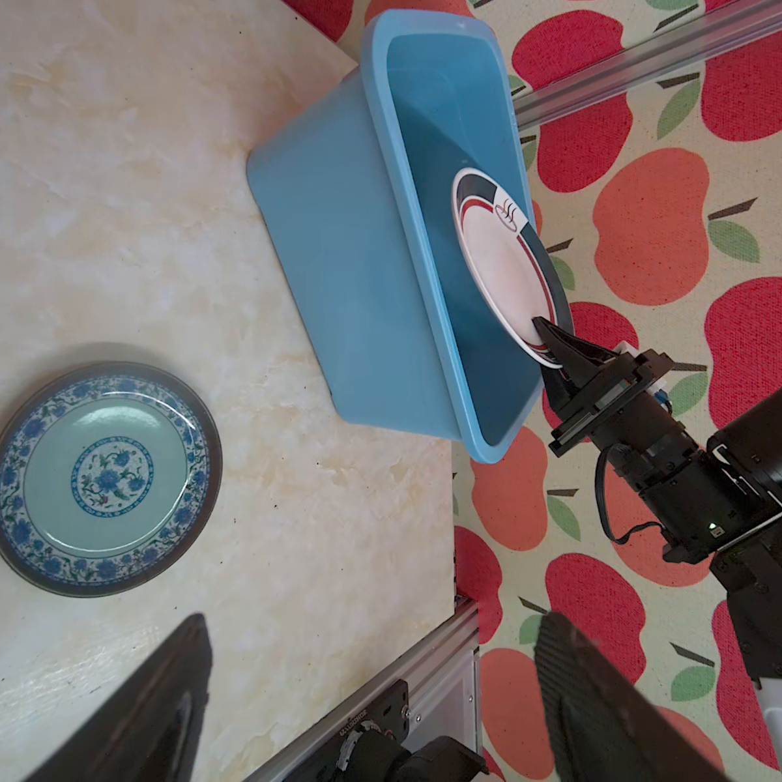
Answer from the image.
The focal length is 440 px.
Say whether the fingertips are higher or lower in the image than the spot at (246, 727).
Higher.
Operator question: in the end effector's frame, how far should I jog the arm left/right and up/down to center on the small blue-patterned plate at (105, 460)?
19.2cm to the left, then 10.0cm down.
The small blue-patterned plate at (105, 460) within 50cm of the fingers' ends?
Yes.
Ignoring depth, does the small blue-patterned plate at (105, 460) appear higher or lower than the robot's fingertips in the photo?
Higher.
